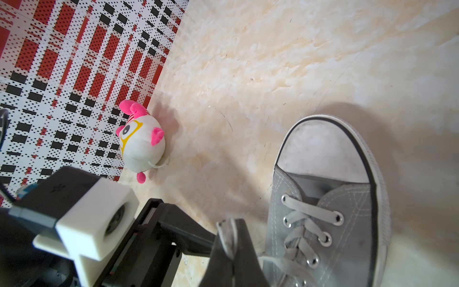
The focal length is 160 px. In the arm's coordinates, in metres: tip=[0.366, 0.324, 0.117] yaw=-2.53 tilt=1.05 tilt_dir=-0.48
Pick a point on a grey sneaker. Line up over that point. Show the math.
Grey sneaker: at (329, 234)
Going straight down, the gripper lands at: (277, 228)
Gap right in the image ~ 0.040 m
Gap up in the image ~ -0.002 m
Image right, in the arm's axes = (cos(yaw), sin(yaw)) = (cos(-2.53), sin(-2.53)) = (-0.819, -0.574)
Image up, in the arm's axes = (-sin(yaw), cos(yaw)) = (0.574, -0.819)
Move = gap right * image right + gap up * image up = 0.040 * (-0.819, -0.574) + (-0.002) * (0.574, -0.819) = (-0.034, -0.021) m
Target = tip + move = (0.366, 0.324) + (-0.034, -0.021) = (0.332, 0.303) m
Distance to move = sqrt((-0.034)**2 + (-0.021)**2) = 0.040 m
Lined up to begin with (within 0.02 m)? 0.040 >= 0.02, so no
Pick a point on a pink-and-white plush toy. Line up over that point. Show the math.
Pink-and-white plush toy: at (142, 142)
Going straight down, the gripper lands at: (277, 228)
Gap right in the image ~ -0.270 m
Gap up in the image ~ 0.138 m
Image right, in the arm's axes = (cos(yaw), sin(yaw)) = (cos(-2.53), sin(-2.53)) = (-0.819, -0.574)
Image up, in the arm's axes = (-sin(yaw), cos(yaw)) = (0.574, -0.819)
Move = gap right * image right + gap up * image up = -0.270 * (-0.819, -0.574) + 0.138 * (0.574, -0.819) = (0.300, 0.042) m
Target = tip + move = (0.366, 0.324) + (0.300, 0.042) = (0.666, 0.366) m
Distance to move = sqrt(0.300**2 + 0.042**2) = 0.303 m
Lined up to begin with (within 0.02 m)? 0.303 >= 0.02, so no
